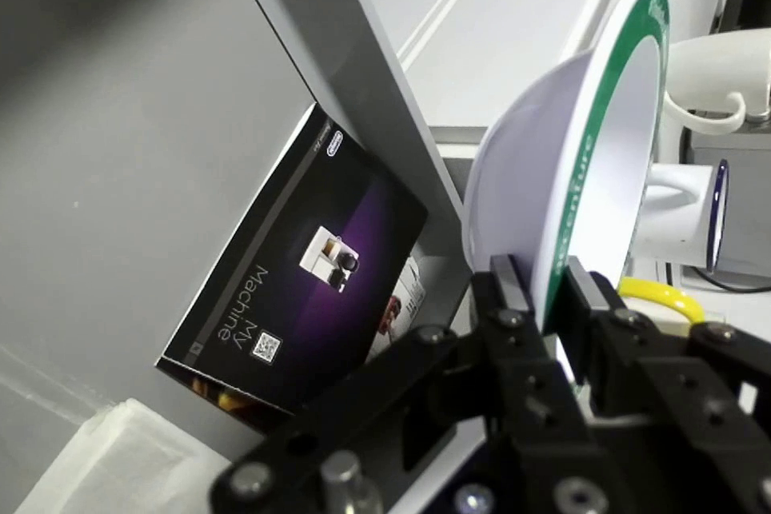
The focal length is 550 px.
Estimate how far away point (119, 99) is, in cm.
30.2
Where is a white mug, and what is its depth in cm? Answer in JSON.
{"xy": [719, 77], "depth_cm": 47.3}
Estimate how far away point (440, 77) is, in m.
0.55
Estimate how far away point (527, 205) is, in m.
0.17
